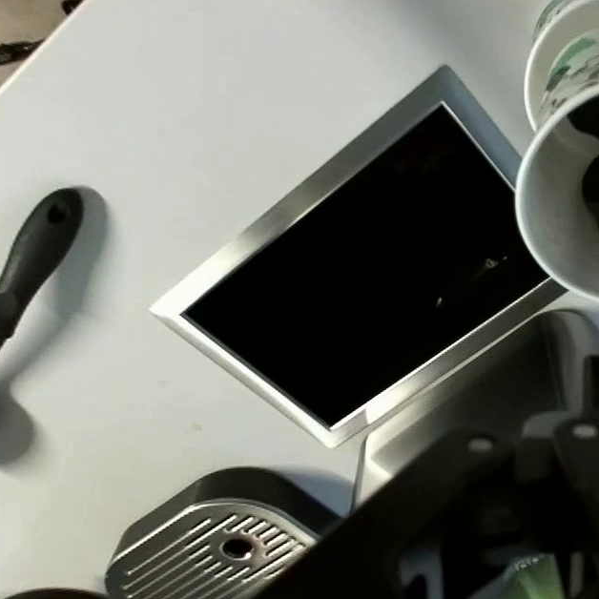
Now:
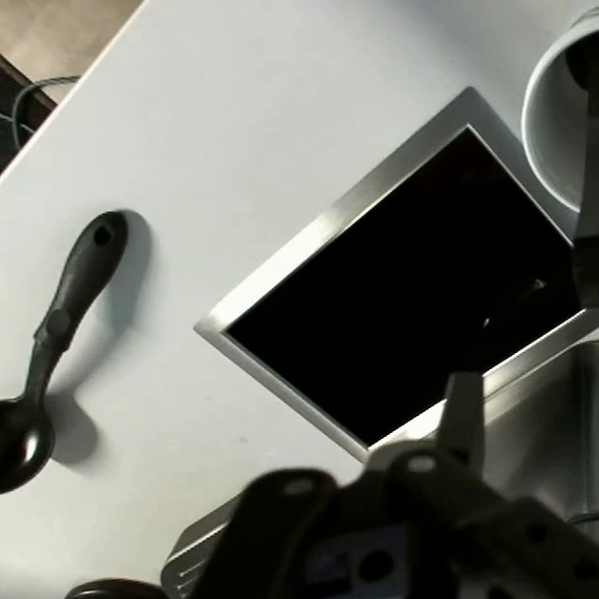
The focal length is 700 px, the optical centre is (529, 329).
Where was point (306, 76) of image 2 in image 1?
[281, 52]
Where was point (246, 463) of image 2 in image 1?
[200, 452]
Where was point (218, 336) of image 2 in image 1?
[176, 318]
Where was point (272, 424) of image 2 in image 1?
[229, 409]
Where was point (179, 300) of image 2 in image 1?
[134, 283]
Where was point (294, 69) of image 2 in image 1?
[269, 44]
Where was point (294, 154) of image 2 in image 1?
[265, 129]
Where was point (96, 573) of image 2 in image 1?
[23, 584]
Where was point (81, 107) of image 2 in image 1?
[36, 79]
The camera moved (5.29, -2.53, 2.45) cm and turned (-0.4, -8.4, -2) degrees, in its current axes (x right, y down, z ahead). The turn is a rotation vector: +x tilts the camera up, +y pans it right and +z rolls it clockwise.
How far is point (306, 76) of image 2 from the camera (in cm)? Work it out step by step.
In image 1: (281, 52)
Lens distortion: small
Corrected for the turn = (281, 52) rotated by (0.4, 8.4, 2) degrees = (400, 51)
Shift in x = 400 − 306 = 94 px
Pixels from centre = 400 − 529 = -129 px
Depth = (focal length × move right − pixels from centre × move ahead) ÷ shift = (700 × 5.29 − (-129) × 2.45) ÷ 94 = (3703 − (-316.05)) ÷ 94 = 4019.05 ÷ 94 = 42.8 cm
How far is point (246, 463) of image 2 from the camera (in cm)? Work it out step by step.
In image 1: (200, 452)
Lens distortion: small
Corrected for the turn = (200, 452) rotated by (0.4, 8.4, 2) degrees = (315, 431)
Shift in x = 315 − 246 = 69 px
Pixels from centre = 315 − 529 = -214 px
Depth = (focal length × move right − pixels from centre × move ahead) ÷ shift = (700 × 5.29 − (-214) × 2.45) ÷ 69 = (3703 − (-524.3)) ÷ 69 = 4227.3 ÷ 69 = 61.3 cm
